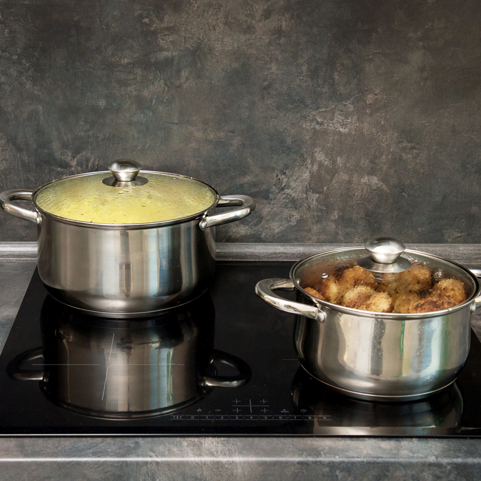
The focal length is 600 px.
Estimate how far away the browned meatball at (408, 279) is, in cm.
85.4
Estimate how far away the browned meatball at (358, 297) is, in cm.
83.4
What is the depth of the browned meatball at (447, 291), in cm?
85.8
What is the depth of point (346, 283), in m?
0.865
